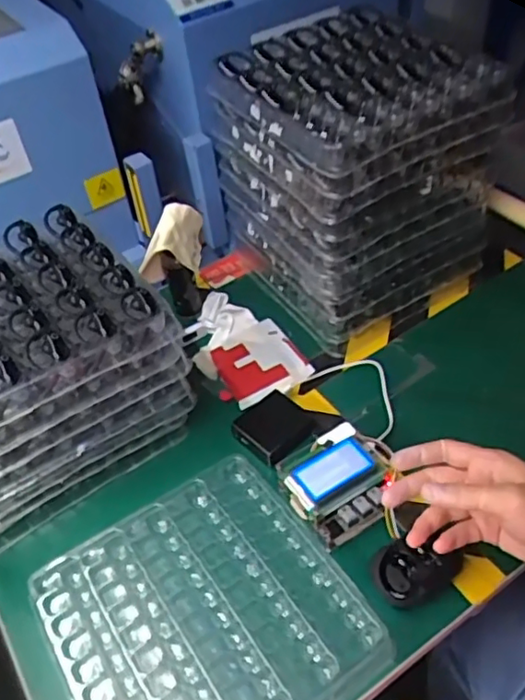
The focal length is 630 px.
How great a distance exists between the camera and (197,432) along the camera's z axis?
28.84 inches

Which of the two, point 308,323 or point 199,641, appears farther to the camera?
point 308,323

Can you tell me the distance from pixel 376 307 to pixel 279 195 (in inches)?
7.48

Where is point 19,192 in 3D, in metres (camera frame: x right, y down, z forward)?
(-0.336, -0.217, 0.873)

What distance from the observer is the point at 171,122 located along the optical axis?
1025 millimetres

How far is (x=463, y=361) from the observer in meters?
0.80

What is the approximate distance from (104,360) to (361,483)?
0.930ft

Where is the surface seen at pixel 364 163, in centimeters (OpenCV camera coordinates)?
(10.3, -18.8, 63.7)

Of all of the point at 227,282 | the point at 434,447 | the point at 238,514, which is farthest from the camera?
the point at 227,282

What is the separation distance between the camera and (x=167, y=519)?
25.53 inches

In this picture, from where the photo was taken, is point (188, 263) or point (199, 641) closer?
point (199, 641)

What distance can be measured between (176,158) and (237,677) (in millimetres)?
835

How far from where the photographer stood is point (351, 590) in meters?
0.58

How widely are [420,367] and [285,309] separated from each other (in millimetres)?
209

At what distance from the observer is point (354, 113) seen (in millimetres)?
675

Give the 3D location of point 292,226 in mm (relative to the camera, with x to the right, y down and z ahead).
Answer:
(36, -149, 756)

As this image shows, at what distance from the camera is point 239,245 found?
3.071 ft

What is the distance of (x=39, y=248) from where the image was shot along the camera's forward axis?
2.275 feet

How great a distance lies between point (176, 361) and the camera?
668 mm

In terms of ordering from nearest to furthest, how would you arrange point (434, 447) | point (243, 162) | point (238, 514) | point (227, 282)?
point (434, 447) → point (238, 514) → point (243, 162) → point (227, 282)

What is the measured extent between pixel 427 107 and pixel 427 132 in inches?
0.99

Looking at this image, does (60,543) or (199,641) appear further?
(60,543)

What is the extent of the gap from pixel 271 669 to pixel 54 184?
69.2cm
